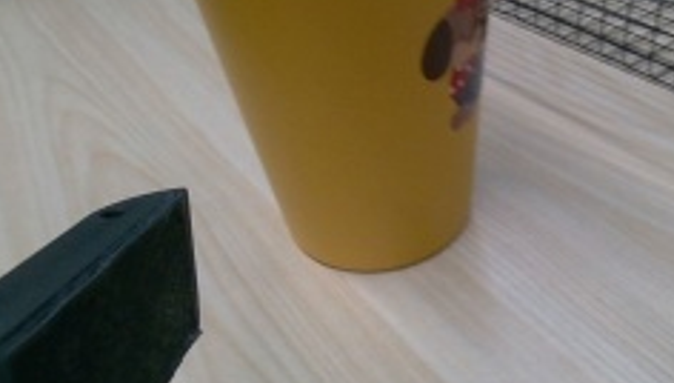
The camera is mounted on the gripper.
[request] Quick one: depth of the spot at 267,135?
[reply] around 16.0 cm
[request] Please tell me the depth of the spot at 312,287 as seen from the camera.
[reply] around 18.1 cm
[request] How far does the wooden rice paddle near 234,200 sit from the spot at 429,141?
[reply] no wooden rice paddle in view
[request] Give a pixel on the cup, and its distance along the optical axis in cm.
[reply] 341,35, 12.9 cm
